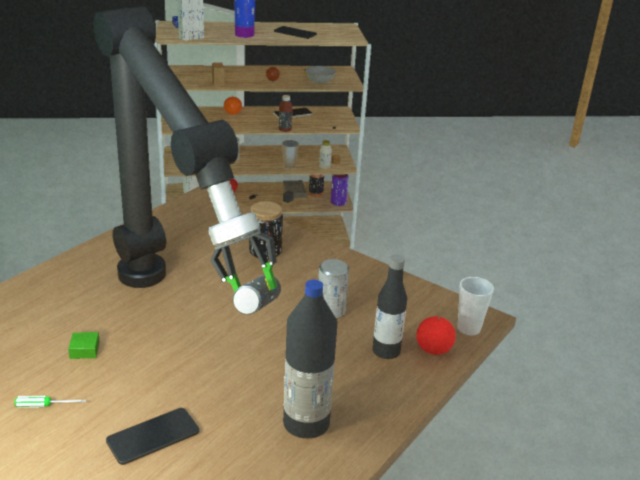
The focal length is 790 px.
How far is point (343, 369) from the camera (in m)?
1.61
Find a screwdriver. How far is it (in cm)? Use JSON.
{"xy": [37, 401], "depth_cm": 146.5}
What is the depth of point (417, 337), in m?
1.66
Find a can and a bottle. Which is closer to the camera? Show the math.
Can: pixel (335, 285), depth ≈ 170.9 cm
Bottle: pixel (309, 364), depth ≈ 135.2 cm
Depths: 135.2 < 170.9
Closer to the camera: bottle
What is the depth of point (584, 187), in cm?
413.9
